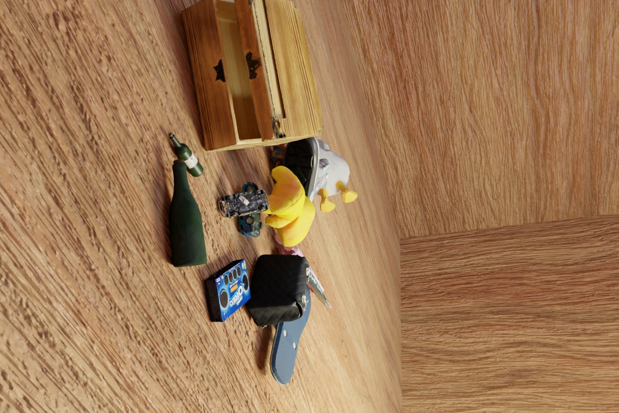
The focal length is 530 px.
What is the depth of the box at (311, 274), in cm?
132.5
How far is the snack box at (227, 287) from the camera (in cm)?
99.9
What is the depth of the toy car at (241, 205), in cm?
106.8
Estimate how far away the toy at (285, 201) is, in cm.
116.6
